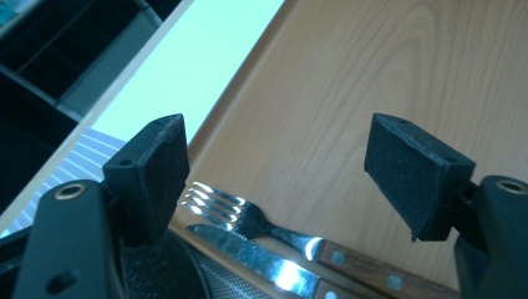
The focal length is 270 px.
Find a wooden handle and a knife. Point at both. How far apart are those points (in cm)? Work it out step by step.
Wooden handle: pixel (379, 275), depth ≈ 12.4 cm
Knife: pixel (299, 282), depth ≈ 14.6 cm
Difference across the image ≈ 3.7 cm
Depth difference = 14.6 − 12.4 = 2.2 cm
Straight-line distance = √(difference across the image² + depth difference²) = √(3.7² + 2.2²) = 4.3 cm
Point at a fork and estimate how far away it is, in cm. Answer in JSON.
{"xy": [235, 214], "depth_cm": 18.8}
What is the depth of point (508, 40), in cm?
17.2
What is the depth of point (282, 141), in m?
0.207
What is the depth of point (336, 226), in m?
0.156
